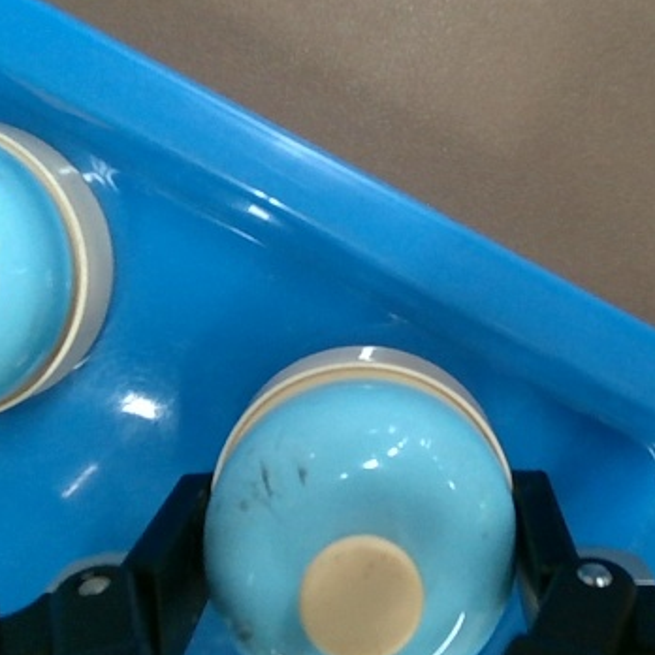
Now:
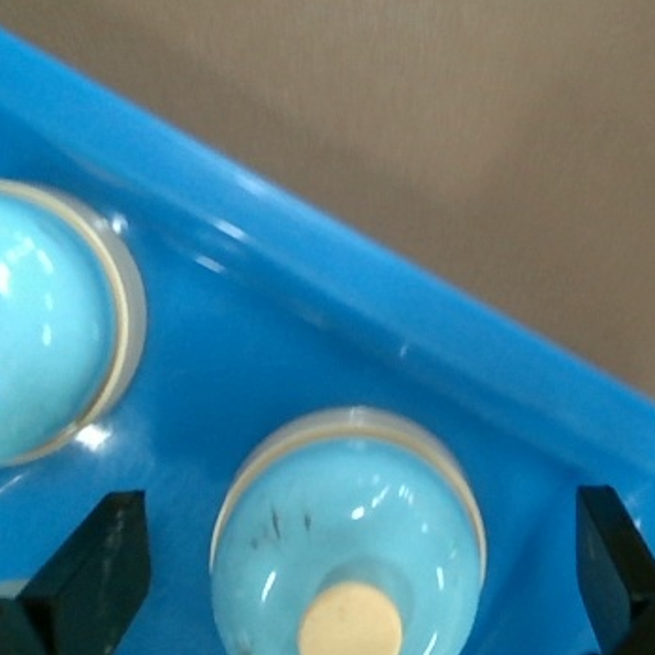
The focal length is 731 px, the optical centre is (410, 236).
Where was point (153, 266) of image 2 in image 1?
[127, 205]
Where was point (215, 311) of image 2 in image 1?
[198, 252]
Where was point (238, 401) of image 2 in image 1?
[230, 352]
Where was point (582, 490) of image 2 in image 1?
on the gripper
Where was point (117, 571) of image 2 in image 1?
on the gripper
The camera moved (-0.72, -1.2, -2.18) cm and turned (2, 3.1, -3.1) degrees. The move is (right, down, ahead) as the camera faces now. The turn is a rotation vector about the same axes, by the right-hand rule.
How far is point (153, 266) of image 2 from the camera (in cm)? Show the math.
Same point in image 1: (127, 205)
Lens distortion: small
With the camera's turn undone = (127, 205) rotated by (-2, -3.1, 3.1) degrees = (82, 213)
Parallax in x = 82 - 153 = -71 px
Pixels from centre = 82 - 410 = -328 px
Depth = (focal length * move right - pixels from centre * move ahead) / parallax = (731 * (-0.72) - (-328) * (-2.18)) / (-71) = (-526.32 - 715.04) / (-71) = -1241.36 / (-71) = 17.5 cm
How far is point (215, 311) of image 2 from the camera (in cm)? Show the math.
Same point in image 1: (198, 252)
Lens distortion: small
With the camera's turn undone = (198, 252) rotated by (-2, -3.1, 3.1) degrees = (153, 265)
Parallax in x = 153 - 215 = -62 px
Pixels from centre = 153 - 410 = -257 px
Depth = (focal length * move right - pixels from centre * move ahead) / parallax = (731 * (-0.72) - (-257) * (-2.18)) / (-62) = (-526.32 - 560.26) / (-62) = -1086.58 / (-62) = 17.5 cm
